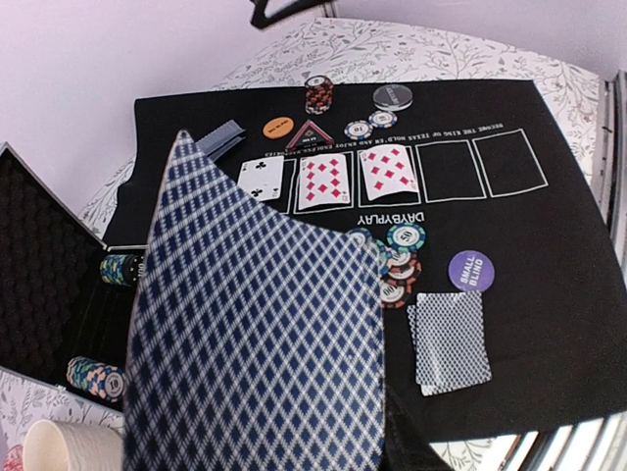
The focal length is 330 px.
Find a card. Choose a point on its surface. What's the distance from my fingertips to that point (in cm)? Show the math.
Where the fingertips would meet: pixel (312, 400), depth ≈ 9.4 cm
Card: pixel (323, 179), depth ≈ 40.2 cm
Ahead = object depth − fingertip depth = 40.2 − 9.4 = 30.8 cm
Right of the fingertips ≈ 1.5 cm
Down from the fingertips ≈ -11.5 cm
Distance = √(ahead² + right² + down²) = √(30.8² + 1.5² + (-11.5)²) = 32.9 cm
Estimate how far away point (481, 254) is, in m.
0.300
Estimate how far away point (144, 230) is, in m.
0.442
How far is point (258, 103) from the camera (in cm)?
54.2
